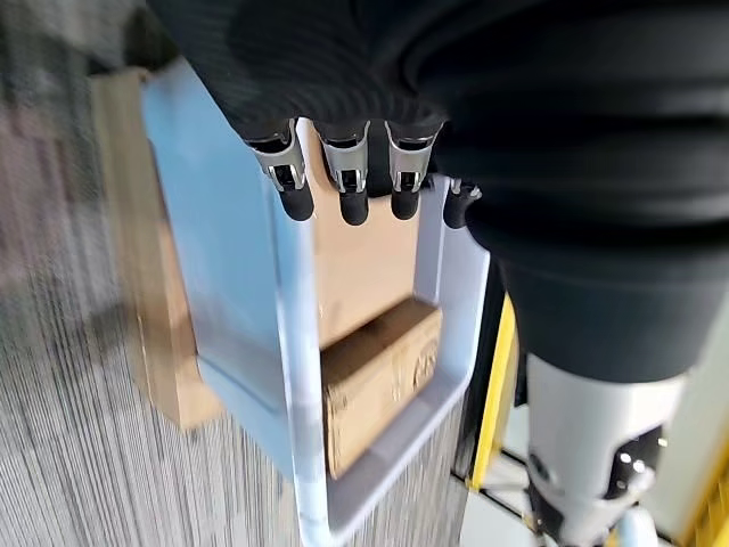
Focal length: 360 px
Input: Pixel (44, 475) — depth?
Output: 55.7 cm
Input: In this picture, how far from the camera is pixel (300, 263)?
Output: 24.4 cm
Input: Tell me the distance between pixel (377, 292) and pixel (158, 364).
Output: 33.5 cm
Input: Pixel (44, 113) is how far from the camera?
Output: 45.0 cm
Input: Can you tell how far pixel (158, 364) is from the camera?
Output: 51.4 cm
Input: Which has the lower depth value, pixel (467, 177) or pixel (377, 292)?
Output: pixel (467, 177)
